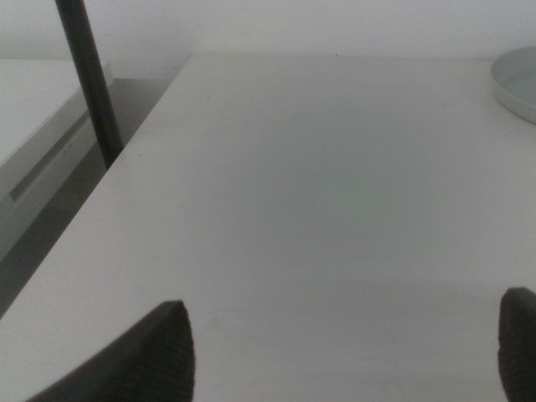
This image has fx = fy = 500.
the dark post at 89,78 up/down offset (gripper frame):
14 mm up
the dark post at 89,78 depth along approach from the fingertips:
302 mm
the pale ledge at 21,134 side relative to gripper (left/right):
left
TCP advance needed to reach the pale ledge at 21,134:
345 mm
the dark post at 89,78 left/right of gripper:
left
